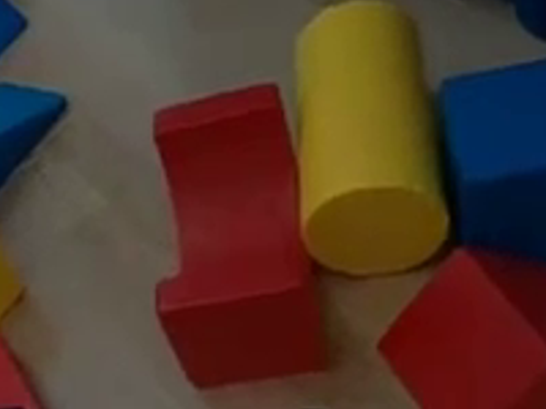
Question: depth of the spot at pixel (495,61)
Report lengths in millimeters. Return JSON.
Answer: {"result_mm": 245}

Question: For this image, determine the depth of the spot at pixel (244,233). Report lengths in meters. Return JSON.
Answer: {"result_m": 0.20}

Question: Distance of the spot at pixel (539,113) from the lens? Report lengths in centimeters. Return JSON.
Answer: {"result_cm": 19}

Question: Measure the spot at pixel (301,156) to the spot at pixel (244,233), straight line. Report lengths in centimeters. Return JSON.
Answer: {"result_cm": 2}

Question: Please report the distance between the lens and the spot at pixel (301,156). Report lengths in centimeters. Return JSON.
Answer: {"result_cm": 20}

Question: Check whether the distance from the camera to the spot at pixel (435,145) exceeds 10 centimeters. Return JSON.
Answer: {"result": true}

